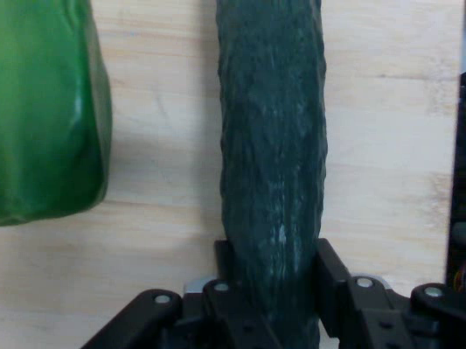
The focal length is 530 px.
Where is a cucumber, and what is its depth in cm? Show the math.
Position in the image: (272, 157)
Endpoints: (222, 176), (326, 174)
Apparent size = √((326 - 222)² + (176 - 174)²) = 104 px
Actual size ≈ 3.6 cm
Depth = focal length × actual size / apparent size = 530 × 3.6 / 104 = 18.3 cm
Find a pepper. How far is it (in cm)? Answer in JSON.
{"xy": [3, 114], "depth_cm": 15.9}
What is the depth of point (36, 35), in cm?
16.0
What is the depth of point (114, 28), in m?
0.217
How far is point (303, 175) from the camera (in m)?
0.175
